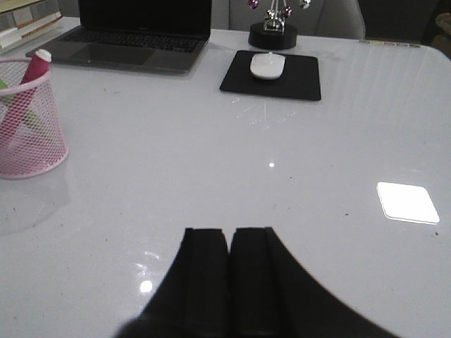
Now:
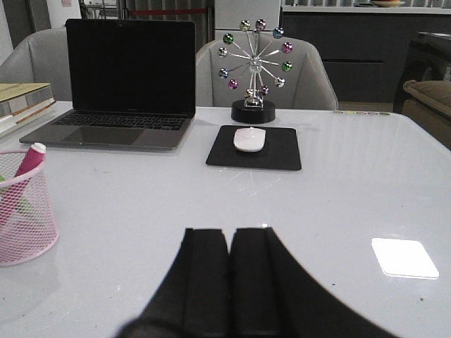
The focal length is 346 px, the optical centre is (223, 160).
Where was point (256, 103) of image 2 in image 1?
[277, 27]
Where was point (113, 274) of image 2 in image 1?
[123, 192]
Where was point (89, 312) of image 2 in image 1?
[100, 226]
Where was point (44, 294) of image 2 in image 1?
[55, 207]
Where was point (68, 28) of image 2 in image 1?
out of view
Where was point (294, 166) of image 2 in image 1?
[313, 96]
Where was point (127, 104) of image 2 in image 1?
[137, 22]
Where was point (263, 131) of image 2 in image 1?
[283, 57]
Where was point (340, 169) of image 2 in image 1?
[362, 101]
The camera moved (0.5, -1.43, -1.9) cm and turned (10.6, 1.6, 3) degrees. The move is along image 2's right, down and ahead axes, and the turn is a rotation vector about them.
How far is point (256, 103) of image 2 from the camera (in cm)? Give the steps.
Match in image 1: (277, 27)
Lens distortion: small
Without the rotation = (277, 27) rotated by (-10.6, -1.6, -3) degrees = (260, 94)
Disparity in y = 94 − 103 = -9 px, too small to triangulate
Estimated depth ≈ 80.4 cm
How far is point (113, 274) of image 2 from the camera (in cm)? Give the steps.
Match in image 1: (123, 192)
Lens distortion: small
Without the rotation = (123, 192) rotated by (-10.6, -1.6, -3) degrees = (112, 265)
Disparity in y = 265 − 274 = -9 px, too small to triangulate
Estimated depth ≈ 36.4 cm
